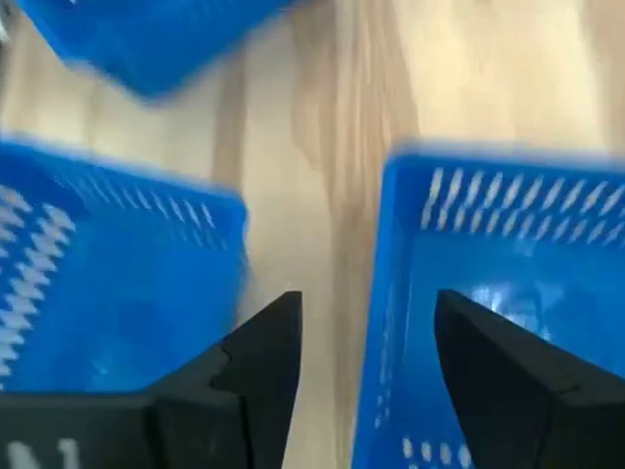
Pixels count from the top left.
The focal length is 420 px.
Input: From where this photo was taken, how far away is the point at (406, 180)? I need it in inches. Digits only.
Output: 6.4
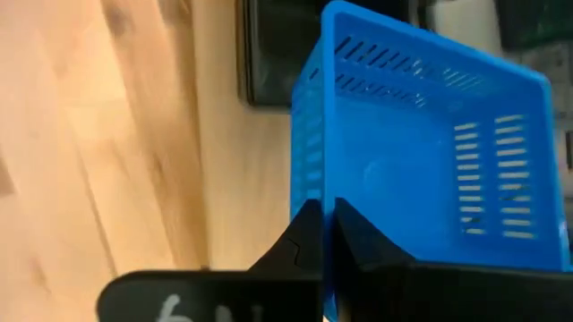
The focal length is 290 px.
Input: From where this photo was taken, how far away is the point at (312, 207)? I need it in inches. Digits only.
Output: 3.8
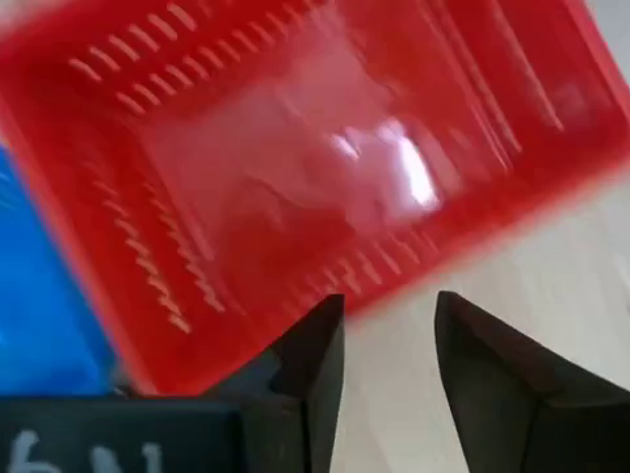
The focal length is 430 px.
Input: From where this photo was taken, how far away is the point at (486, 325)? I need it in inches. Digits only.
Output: 3.2
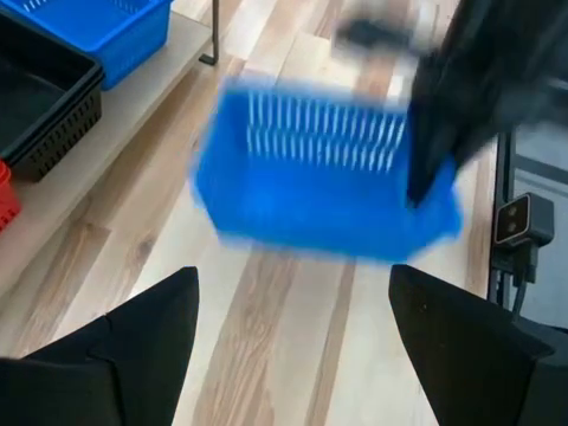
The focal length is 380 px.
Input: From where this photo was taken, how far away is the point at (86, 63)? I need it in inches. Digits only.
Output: 12.1
